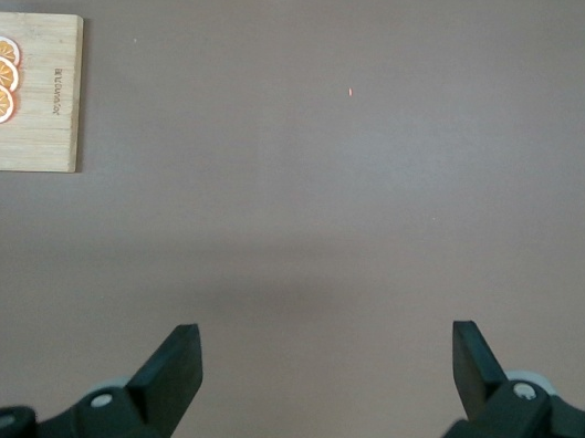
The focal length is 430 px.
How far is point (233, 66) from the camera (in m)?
0.648
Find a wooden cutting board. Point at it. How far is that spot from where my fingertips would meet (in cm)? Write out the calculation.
Where the fingertips would meet: at (327, 330), depth ≈ 16.4 cm
Wooden cutting board: at (39, 134), depth ≈ 62.1 cm
Forward = object depth − fingertip depth = 62.1 − 16.4 = 45.7 cm
Right of the fingertips ≈ -45.3 cm
Down from the fingertips ≈ -11.8 cm
Total distance = √(forward² + right² + down²) = √(45.7² + (-45.3)² + (-11.8)²) = 65.4 cm
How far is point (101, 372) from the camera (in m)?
0.636
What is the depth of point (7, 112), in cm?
61.6
